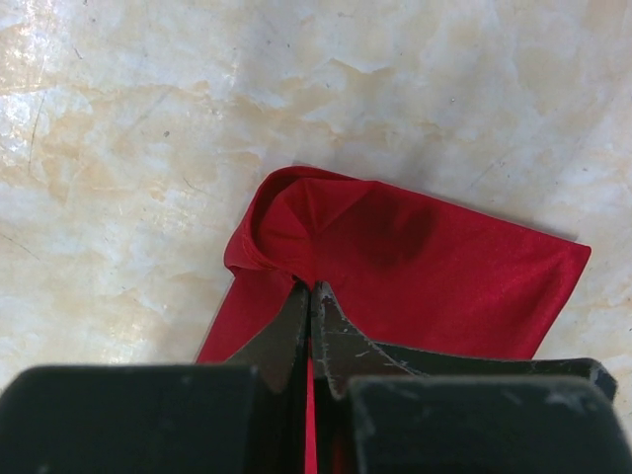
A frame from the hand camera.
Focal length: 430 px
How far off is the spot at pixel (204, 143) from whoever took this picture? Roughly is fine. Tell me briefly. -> It's roughly 19 centimeters from the lens.
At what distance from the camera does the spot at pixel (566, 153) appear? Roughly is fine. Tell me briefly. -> That's 21 centimeters.
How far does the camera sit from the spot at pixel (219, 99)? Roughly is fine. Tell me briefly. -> 18 centimeters, roughly.
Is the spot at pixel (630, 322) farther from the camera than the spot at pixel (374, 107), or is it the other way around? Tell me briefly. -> The spot at pixel (630, 322) is the farther one.
